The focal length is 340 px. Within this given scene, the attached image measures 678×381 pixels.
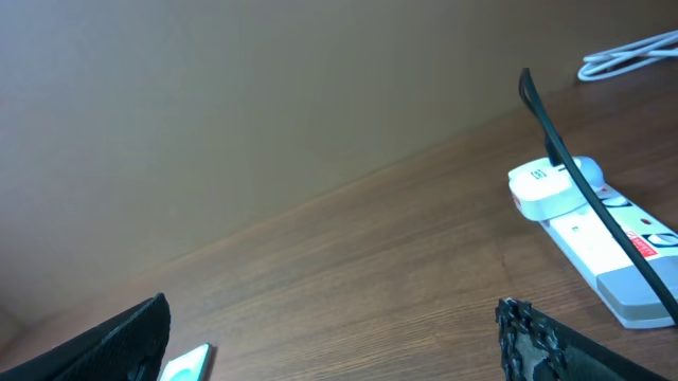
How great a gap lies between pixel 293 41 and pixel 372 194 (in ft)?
0.89

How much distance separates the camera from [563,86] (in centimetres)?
55.0

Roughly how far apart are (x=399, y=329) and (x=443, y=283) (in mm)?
63

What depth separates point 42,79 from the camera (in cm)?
58.3

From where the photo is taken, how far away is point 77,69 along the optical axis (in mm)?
572

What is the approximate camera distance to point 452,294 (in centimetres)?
31.8

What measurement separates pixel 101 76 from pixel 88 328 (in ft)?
1.56

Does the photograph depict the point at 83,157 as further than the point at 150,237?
No

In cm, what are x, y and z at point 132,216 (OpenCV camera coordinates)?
(-41.5, 5.5, 70.0)

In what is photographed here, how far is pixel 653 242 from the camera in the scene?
24.2 centimetres

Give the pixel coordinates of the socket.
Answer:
[593,222]

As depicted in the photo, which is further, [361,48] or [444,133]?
[444,133]

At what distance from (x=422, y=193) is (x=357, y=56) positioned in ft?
0.79

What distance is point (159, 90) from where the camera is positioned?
1.909 ft

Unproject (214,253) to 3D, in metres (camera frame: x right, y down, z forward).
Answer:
(-0.237, 0.125, 0.673)

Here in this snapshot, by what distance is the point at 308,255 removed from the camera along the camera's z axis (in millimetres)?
497

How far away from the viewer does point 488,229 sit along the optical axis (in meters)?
0.37

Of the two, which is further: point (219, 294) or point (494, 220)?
point (219, 294)
